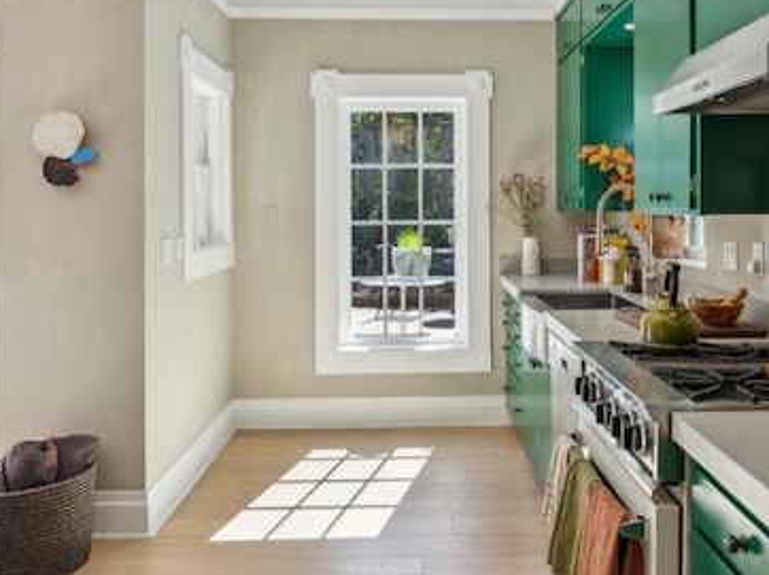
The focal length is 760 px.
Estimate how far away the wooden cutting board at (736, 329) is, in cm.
250.4
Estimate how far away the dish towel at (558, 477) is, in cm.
232.0
